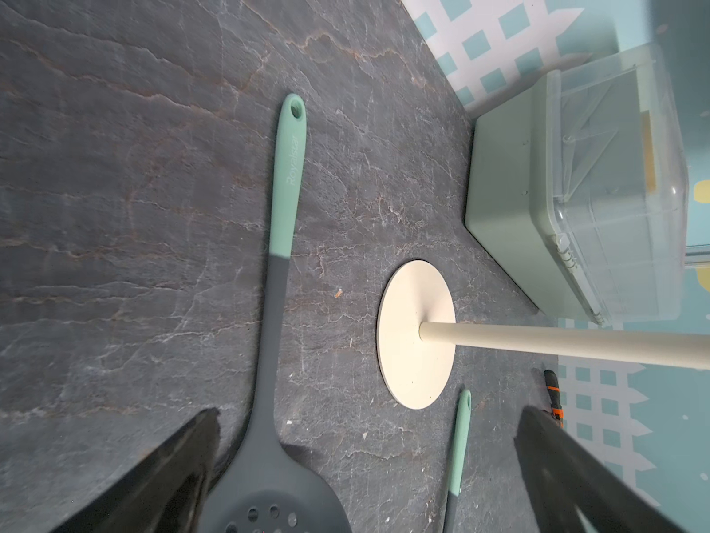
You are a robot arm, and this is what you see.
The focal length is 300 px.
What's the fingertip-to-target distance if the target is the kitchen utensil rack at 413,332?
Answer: approx. 8.4 inches
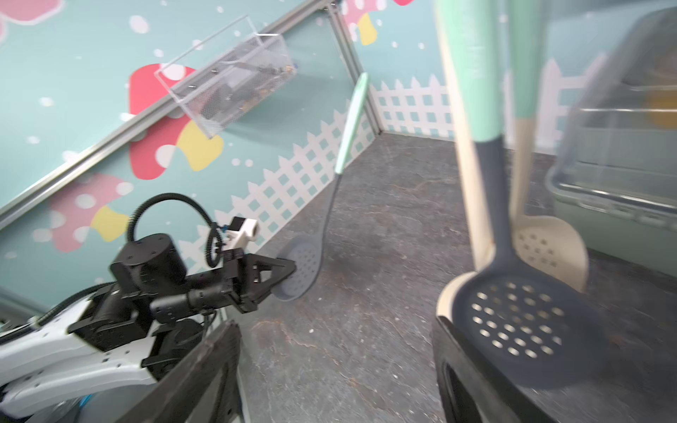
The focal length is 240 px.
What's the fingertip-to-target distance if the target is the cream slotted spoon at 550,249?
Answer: approx. 10.3 inches
